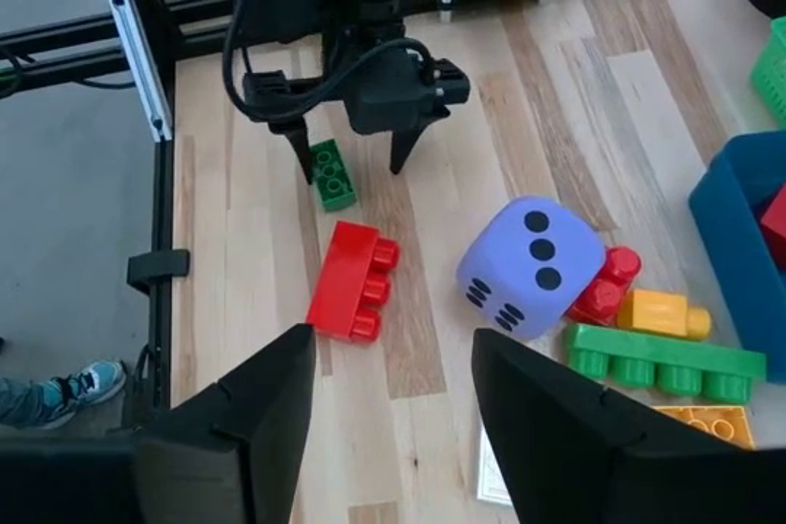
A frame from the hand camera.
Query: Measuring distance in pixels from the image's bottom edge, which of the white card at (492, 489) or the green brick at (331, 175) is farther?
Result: The green brick
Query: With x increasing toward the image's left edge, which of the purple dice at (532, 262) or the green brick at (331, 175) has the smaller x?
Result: The purple dice
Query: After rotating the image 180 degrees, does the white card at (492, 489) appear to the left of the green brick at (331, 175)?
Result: Yes
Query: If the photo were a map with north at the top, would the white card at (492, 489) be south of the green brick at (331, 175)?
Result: Yes
